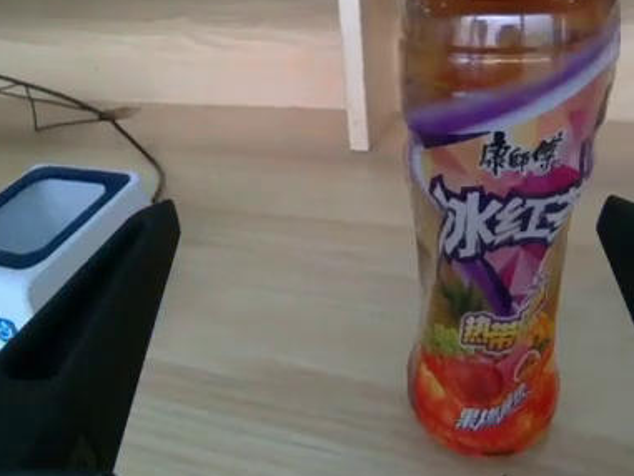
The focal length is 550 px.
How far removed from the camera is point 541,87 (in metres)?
0.133

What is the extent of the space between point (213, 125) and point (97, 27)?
8.75 inches

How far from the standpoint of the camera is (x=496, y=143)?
0.143 m

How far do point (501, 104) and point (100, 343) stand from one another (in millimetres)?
109

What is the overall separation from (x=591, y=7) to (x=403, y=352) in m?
0.207

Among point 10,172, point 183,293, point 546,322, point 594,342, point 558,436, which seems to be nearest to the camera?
point 546,322

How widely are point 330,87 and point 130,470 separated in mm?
457

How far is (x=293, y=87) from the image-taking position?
0.628 m

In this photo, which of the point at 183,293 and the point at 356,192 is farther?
the point at 356,192

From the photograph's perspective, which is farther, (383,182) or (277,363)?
(383,182)

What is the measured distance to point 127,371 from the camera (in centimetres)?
9.7

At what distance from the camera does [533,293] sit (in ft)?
0.588

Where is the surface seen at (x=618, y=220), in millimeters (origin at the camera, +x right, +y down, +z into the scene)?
(63, -4, 109)

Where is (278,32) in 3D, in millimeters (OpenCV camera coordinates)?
(-41, -225, 599)

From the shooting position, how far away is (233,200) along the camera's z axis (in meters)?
0.467

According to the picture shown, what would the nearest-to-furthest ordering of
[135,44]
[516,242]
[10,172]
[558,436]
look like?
[516,242], [558,436], [10,172], [135,44]

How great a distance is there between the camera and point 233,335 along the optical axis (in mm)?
326

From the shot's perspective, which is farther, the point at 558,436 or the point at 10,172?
the point at 10,172

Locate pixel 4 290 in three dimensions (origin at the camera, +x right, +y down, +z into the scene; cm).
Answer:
(-16.3, 2.8, 29.5)

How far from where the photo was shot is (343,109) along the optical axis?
23.97 inches

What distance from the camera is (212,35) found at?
63.7 centimetres

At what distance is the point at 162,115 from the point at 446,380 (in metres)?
0.561

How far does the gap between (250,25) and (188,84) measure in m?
0.124
